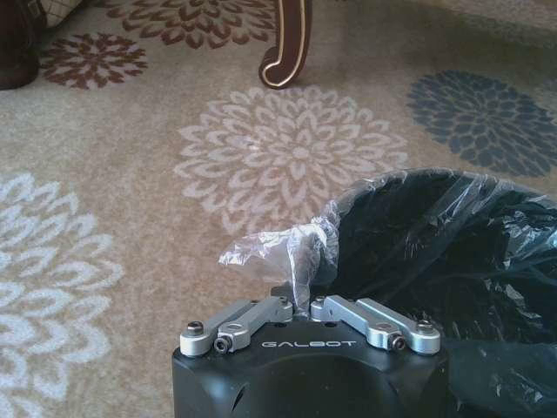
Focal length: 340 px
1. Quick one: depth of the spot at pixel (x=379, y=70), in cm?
86.4
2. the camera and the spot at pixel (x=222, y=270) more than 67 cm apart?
Nope.
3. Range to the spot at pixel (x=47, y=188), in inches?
21.1
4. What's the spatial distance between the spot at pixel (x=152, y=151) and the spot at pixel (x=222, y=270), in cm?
26.9
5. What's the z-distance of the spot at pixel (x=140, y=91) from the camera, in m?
0.703
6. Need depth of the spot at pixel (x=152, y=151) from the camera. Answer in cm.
61.0
